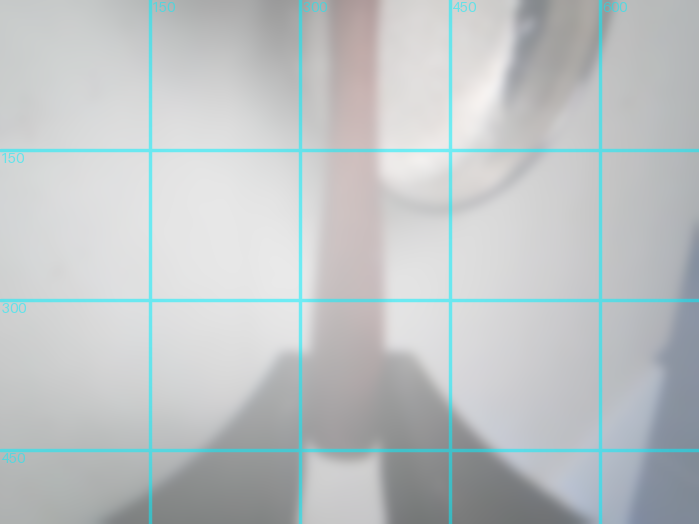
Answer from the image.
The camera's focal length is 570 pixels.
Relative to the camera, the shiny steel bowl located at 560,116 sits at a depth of 23.5 cm.
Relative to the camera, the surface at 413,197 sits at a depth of 21.9 cm.
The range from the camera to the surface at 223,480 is 7.2 cm.
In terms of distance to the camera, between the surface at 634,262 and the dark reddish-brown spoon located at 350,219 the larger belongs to the surface at 634,262.
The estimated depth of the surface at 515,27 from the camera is 23.8 cm.
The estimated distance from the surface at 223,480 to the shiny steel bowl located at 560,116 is 21.1 cm.
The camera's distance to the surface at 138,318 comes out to 22.9 cm.
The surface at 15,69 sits 16.6 cm from the camera.
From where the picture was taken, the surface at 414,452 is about 8.0 cm away.
